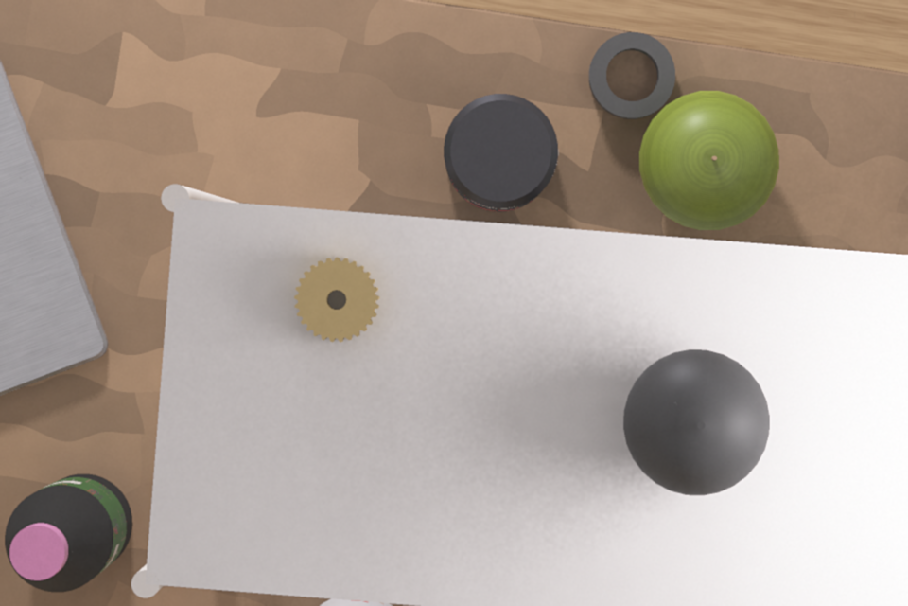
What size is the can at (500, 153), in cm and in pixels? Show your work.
Physical size ≈ 6.7 cm
Edge pixels: (500, 94), (500, 211)
Apparent size = 211 - 94 = 117 px
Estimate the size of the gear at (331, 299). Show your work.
Physical size ≈ 3.7 cm
Edge pixels: (296, 299), (377, 299)
Apparent size = 377 - 296 = 81 px
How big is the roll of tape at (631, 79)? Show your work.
Physical size ≈ 5.2 cm
Edge pixels: (631, 32), (631, 118)
Apparent size = 118 - 32 = 86 px
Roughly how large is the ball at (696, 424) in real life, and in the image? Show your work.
Physical size ≈ 6.6 cm
Edge pixels: (696, 349), (696, 495)
Apparent size = 495 - 349 = 146 px
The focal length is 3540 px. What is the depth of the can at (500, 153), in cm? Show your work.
Distance from the camera = focal length × physical size / apparent size = 3540 × 6.7 / 117 = 202.7 cm
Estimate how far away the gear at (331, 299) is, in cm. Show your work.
Distance from the camera = focal length × physical size / apparent size = 3540 × 3.7 / 81 = 161.7 cm
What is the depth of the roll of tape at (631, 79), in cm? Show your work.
Distance from the camera = focal length × physical size / apparent size = 3540 × 5.2 / 86 = 214.0 cm
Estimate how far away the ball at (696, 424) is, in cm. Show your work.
Distance from the camera = focal length × physical size / apparent size = 3540 × 6.6 / 146 = 160.0 cm
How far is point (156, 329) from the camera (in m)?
2.153
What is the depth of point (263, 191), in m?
2.152
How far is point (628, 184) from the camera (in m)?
2.151
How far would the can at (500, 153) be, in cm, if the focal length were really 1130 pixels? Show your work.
Distance from the camera = focal length × physical size / apparent size = 1130 × 6.7 / 117 = 64.7 cm
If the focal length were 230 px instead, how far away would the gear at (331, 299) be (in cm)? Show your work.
Distance from the camera = focal length × physical size / apparent size = 230 × 3.7 / 81 = 10.5 cm
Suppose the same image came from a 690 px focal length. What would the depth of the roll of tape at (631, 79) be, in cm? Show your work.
Distance from the camera = focal length × physical size / apparent size = 690 × 5.2 / 86 = 41.7 cm
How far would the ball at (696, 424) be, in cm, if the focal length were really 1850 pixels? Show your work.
Distance from the camera = focal length × physical size / apparent size = 1850 × 6.6 / 146 = 83.6 cm
